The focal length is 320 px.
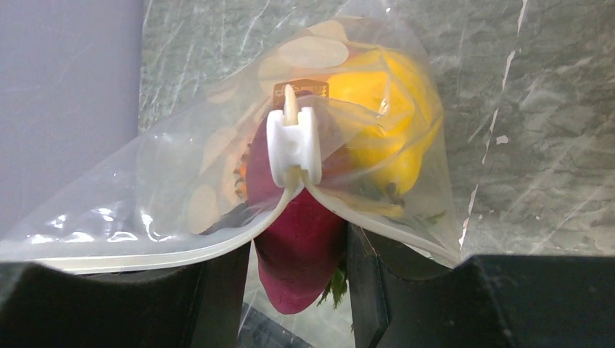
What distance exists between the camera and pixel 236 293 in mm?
111

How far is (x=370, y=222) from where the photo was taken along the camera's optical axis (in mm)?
113

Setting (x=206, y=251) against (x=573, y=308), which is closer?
(x=573, y=308)

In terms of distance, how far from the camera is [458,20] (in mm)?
239

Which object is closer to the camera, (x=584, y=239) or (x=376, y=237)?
(x=376, y=237)

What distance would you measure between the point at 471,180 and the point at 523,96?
2.73 inches

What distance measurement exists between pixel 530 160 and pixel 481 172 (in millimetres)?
32

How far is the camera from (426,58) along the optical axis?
0.836ft

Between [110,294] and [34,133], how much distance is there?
0.53 m

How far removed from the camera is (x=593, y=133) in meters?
0.20

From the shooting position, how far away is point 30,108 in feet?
1.37

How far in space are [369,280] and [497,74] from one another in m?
0.21

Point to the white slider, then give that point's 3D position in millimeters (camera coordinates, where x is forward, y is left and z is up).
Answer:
(294,145), at (99, 6, 9)

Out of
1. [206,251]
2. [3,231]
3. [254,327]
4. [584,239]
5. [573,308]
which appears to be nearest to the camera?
[573,308]

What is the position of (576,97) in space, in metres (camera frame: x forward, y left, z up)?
(0.204, -0.173, 0.049)

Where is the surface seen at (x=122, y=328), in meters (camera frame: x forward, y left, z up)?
(0.051, 0.031, -0.026)

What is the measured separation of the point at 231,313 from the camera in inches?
4.16

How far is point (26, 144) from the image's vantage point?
0.42 meters

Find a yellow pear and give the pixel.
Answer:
(392, 109)
